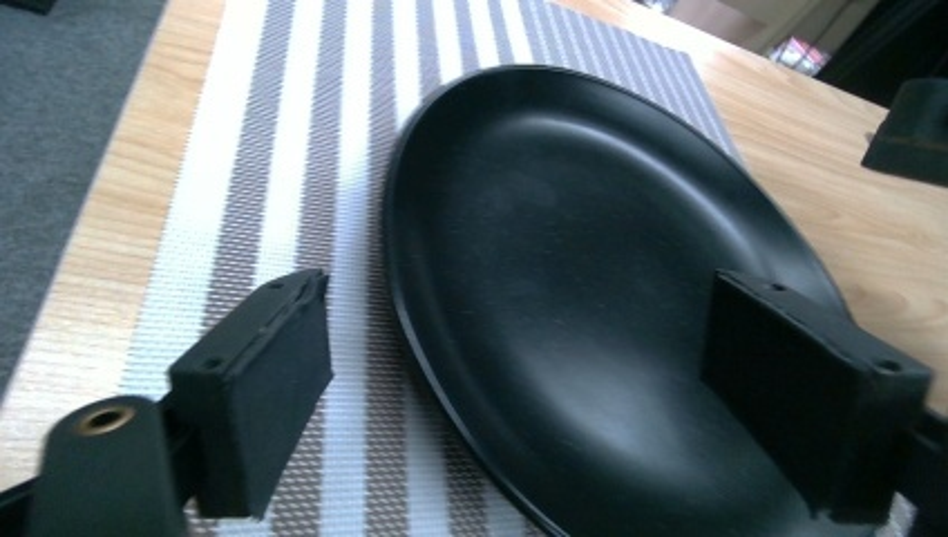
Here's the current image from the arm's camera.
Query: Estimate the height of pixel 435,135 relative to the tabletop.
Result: 22mm
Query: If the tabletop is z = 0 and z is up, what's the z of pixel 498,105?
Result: 19mm
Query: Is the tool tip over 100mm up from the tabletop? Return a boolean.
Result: false
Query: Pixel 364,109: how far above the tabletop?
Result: 0mm
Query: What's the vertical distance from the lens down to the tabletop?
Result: 141mm
